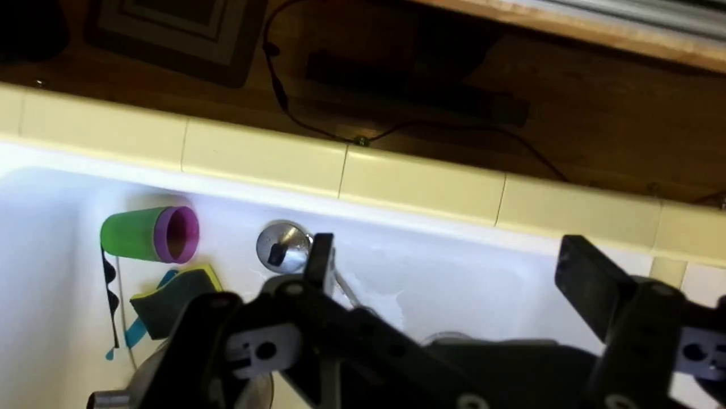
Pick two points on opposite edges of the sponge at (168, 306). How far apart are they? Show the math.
Physical size ≈ 13.5 cm
Opposite edges: (141, 320), (219, 281)
Size in the image = sqrt((219 - 141)^2 + (320 - 281)^2) = 87 px
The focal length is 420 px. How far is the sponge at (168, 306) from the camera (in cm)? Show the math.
Distance from the camera = focal length * physical size / size in the image = 420 * 13.5 / 87 = 65.2 cm
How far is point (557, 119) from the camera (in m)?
1.353
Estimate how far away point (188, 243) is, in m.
0.599
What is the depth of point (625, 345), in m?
0.086
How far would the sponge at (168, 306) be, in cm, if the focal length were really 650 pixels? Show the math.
Distance from the camera = focal length * physical size / size in the image = 650 * 13.5 / 87 = 100.9 cm
